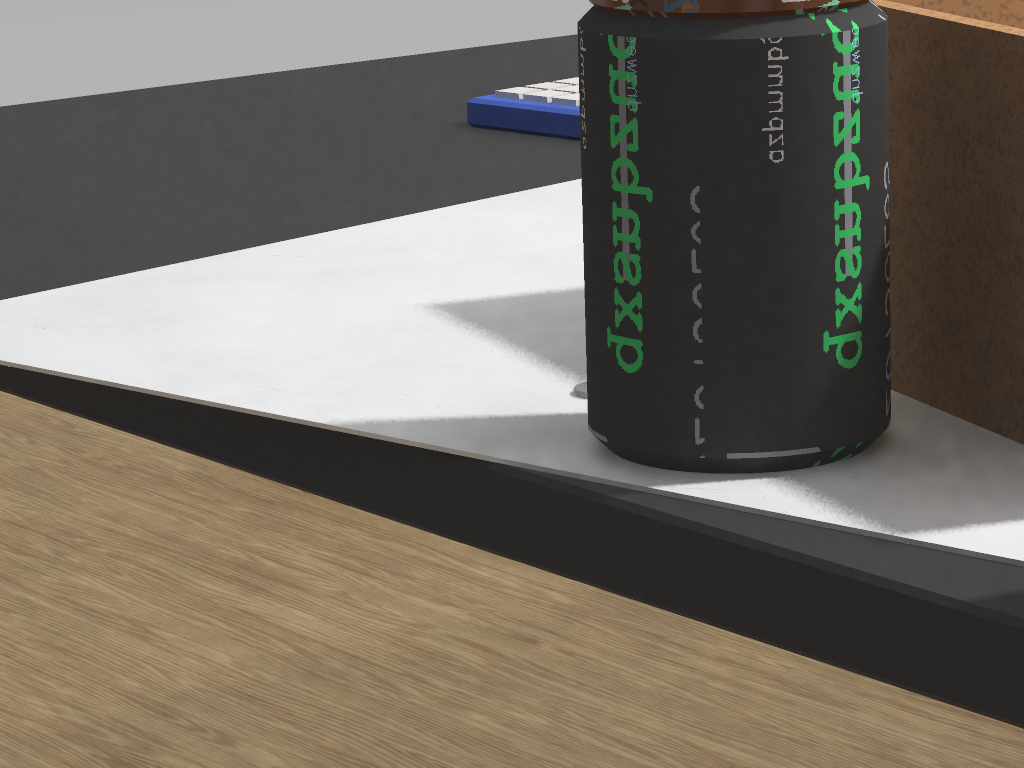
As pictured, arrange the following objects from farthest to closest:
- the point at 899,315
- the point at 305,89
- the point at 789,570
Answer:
1. the point at 305,89
2. the point at 899,315
3. the point at 789,570

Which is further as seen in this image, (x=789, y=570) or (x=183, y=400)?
(x=183, y=400)

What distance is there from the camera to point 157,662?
3203 mm

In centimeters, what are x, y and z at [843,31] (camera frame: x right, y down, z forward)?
(9.3, -9.9, 101.4)

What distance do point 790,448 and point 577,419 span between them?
9.8 cm

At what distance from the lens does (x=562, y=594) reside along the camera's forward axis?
3.38 m

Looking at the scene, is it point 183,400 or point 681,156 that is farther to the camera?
point 183,400

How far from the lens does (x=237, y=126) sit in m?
1.73

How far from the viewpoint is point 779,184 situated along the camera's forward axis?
101.4 cm

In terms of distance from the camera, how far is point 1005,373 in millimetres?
1066

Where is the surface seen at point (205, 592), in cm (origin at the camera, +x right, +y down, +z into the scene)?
(-28.9, 19.7, 341.9)

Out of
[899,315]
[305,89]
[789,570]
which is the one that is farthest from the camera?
[305,89]

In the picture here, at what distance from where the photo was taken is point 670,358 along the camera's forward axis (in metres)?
1.03

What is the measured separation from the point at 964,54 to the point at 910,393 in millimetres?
115

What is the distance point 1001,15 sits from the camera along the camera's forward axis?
50.21 inches

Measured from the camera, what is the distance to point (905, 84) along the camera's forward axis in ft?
3.62

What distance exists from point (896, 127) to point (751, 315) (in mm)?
121

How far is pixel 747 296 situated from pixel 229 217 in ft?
1.65

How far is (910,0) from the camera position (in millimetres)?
1261

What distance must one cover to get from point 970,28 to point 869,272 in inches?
3.27

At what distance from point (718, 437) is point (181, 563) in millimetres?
2527

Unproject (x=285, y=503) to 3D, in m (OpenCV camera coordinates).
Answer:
(-0.234, 0.123, 3.738)
